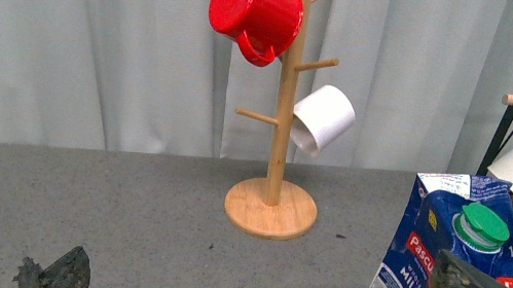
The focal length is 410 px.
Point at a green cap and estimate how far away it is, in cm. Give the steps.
Location: (481, 227)
Edge pixels: (462, 212), (502, 245)
Apparent size = √((502 - 462)² + (245 - 212)²) = 52 px
Real size ≈ 3.2 cm
Depth = focal length · real size / apparent size = 410 · 3.2 / 52 = 25.2 cm
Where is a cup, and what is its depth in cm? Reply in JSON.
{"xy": [324, 114], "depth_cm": 50.2}
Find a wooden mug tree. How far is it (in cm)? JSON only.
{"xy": [268, 207], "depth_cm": 57.8}
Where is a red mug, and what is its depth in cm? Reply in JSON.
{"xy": [257, 11], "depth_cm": 38.0}
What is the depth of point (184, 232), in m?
0.540
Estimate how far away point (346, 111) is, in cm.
51.0
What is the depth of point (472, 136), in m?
0.692
